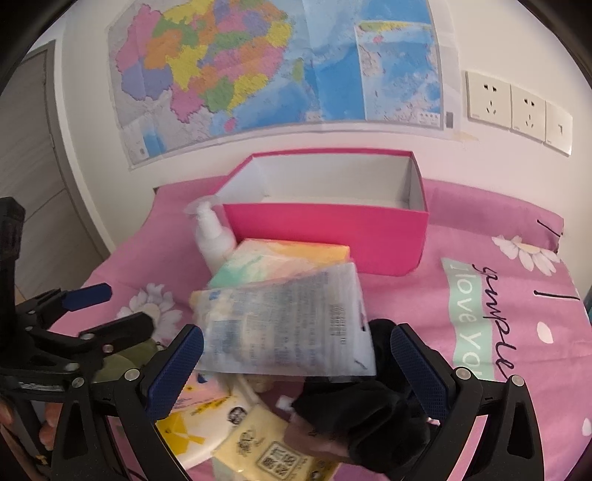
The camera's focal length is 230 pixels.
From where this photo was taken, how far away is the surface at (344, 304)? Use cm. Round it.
Close to 15 cm.
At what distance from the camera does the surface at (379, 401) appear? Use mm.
It's roughly 98 mm from the lens.
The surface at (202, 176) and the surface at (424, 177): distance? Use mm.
Around 504 mm.
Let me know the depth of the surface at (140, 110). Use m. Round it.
0.43 m.
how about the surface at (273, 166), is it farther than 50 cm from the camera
no
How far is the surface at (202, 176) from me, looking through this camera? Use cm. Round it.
Its depth is about 52 cm.
